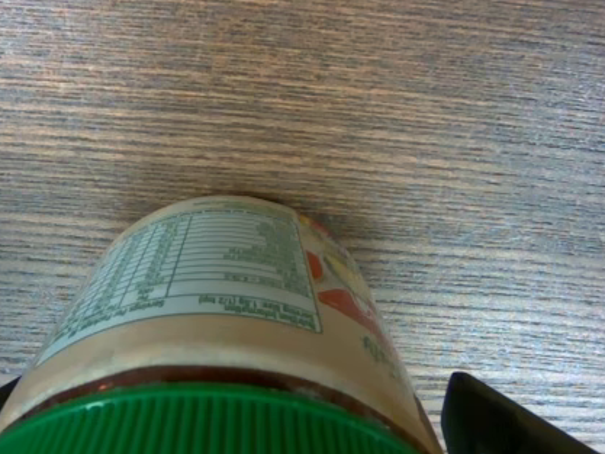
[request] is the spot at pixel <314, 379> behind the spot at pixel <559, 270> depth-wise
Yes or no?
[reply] no
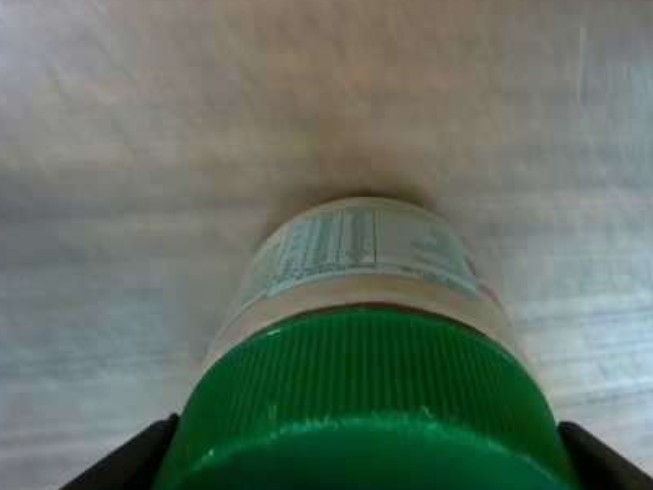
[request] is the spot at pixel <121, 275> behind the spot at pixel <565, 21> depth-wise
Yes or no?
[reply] yes
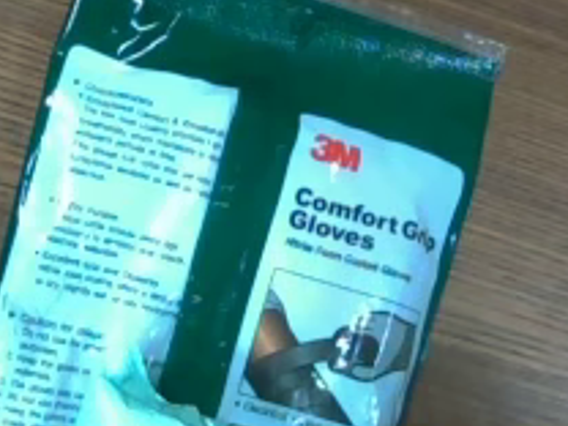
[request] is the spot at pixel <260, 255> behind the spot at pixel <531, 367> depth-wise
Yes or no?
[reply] no
